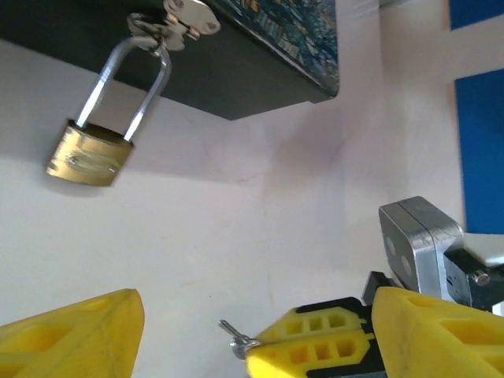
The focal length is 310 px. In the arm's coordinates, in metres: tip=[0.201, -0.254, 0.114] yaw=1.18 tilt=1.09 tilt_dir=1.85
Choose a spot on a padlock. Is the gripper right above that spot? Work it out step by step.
Padlock: pixel (87, 153)
Going straight down, the gripper lands at: (88, 278)
Error right in the picture ≈ -0.015 m
Error up in the picture ≈ 0.055 m
Picture right, in the arm's axes = (cos(yaw), sin(yaw)) = (cos(1.18), sin(1.18)) = (0.381, 0.925)
Picture up, in the arm's axes = (-sin(yaw), cos(yaw)) = (-0.925, 0.381)
Move = error right · picture right + error up · picture up = -0.015 · (0.381, 0.925) + 0.055 · (-0.925, 0.381) = (-0.057, 0.007) m
Goal = tip + move = (0.201, -0.254) + (-0.057, 0.007) = (0.144, -0.247) m
Distance to move = √((-0.057)² + 0.007²) = 0.057 m
Lined up (within 0.02 m)? 0.057 ≥ 0.02, so no
